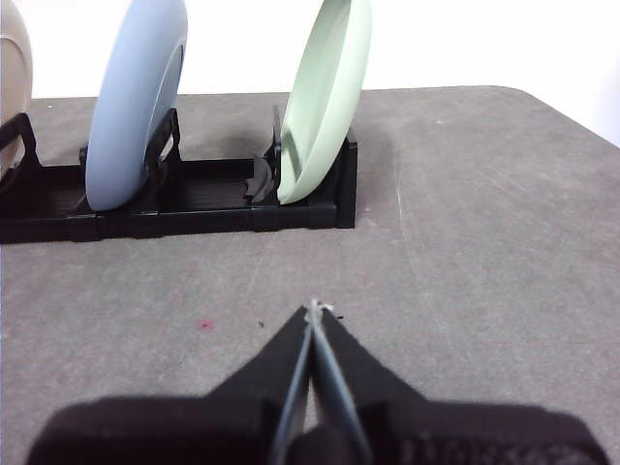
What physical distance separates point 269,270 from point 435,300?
4.89 inches

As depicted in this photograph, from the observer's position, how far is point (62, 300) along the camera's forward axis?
0.306m

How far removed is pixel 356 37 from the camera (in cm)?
29.5

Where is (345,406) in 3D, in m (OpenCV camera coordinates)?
(0.005, 0.032, 0.081)

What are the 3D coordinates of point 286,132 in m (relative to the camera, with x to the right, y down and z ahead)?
(-0.034, -0.106, 0.469)

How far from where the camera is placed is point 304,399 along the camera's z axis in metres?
0.111

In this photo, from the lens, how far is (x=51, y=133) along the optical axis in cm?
57.1

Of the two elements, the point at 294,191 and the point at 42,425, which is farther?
the point at 294,191

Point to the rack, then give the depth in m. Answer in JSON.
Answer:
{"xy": [175, 203], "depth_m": 0.411}

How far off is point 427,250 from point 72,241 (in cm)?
29.5

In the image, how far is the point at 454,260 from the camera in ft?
1.135

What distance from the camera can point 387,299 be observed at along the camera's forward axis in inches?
12.15

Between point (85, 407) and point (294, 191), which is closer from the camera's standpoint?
point (85, 407)

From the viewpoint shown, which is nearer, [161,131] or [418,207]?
[161,131]

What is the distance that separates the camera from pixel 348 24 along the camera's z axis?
11.45 inches

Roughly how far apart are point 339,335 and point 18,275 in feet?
1.046

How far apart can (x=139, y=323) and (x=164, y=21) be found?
0.673 feet

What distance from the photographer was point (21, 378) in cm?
25.2
